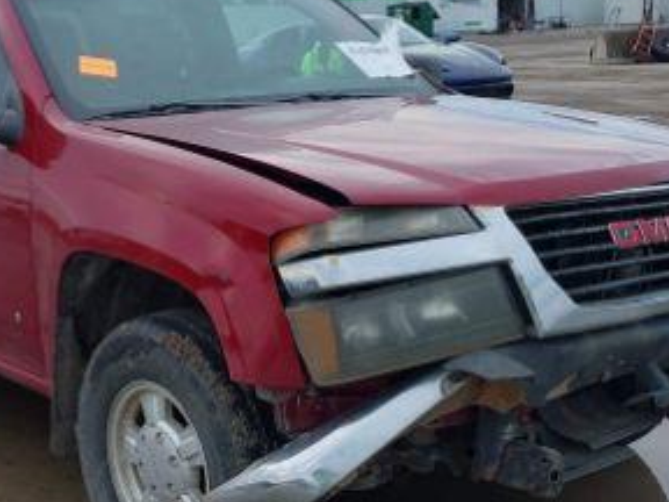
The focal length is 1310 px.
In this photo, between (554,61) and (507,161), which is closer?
(507,161)

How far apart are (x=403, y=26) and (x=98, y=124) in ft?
44.1

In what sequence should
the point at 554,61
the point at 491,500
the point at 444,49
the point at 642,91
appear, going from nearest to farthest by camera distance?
the point at 491,500
the point at 444,49
the point at 642,91
the point at 554,61

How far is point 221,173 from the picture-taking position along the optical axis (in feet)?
11.1

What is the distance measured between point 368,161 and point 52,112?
114 centimetres

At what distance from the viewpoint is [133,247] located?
3.58 m

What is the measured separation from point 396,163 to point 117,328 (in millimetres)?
940

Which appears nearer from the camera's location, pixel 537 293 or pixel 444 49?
pixel 537 293

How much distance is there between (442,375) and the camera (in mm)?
3180

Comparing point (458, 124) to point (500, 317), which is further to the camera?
point (458, 124)

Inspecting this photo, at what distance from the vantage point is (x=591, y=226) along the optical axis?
352 cm

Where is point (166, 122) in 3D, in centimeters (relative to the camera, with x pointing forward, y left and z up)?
(404, 52, 40)

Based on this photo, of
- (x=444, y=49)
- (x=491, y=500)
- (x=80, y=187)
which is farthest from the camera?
(x=444, y=49)

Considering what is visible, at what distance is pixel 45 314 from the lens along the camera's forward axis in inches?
160

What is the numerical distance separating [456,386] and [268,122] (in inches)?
49.5

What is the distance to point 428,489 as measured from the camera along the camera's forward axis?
4686 mm

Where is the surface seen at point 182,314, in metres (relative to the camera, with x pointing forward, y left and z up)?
(3.57, 0.42, -0.17)

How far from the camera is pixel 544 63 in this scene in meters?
33.1

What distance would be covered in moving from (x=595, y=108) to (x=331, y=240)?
1527 centimetres

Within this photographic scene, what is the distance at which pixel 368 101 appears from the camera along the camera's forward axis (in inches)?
183

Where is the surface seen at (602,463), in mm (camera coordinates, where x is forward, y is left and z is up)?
(3608, -724, -576)

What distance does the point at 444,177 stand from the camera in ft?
11.0

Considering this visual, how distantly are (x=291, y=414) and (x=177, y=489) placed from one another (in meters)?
0.53
